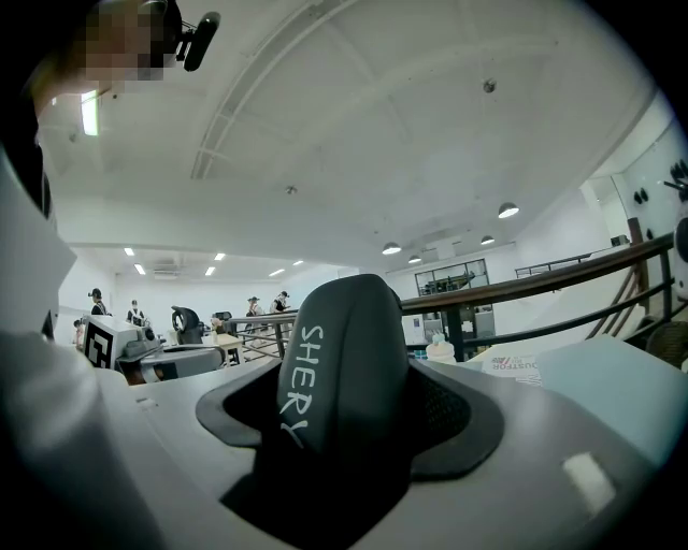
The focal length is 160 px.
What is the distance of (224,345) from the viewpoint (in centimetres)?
160.9

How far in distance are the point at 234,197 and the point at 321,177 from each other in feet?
5.720

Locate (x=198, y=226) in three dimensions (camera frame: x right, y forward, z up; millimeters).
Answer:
(-2375, 2054, 874)

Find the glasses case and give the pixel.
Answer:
(342, 371)

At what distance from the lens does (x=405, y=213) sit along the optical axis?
470.7 centimetres

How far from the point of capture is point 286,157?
2337 mm

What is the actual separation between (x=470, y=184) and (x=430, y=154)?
5.449 feet

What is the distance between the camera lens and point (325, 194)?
357.4 centimetres

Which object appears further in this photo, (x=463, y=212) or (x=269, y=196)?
(x=463, y=212)

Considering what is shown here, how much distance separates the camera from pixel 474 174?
2.854 metres

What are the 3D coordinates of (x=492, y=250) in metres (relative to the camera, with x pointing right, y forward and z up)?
(6.262, 5.440, 1.227)

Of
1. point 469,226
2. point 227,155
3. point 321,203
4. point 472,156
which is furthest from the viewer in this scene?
point 469,226

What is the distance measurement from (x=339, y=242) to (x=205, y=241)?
11.267 ft

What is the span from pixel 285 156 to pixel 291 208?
1286mm

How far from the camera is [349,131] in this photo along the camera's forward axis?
2.046 m

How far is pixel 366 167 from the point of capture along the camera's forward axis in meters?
2.877

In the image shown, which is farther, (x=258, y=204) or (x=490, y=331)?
(x=490, y=331)

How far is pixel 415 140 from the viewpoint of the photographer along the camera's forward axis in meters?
2.229
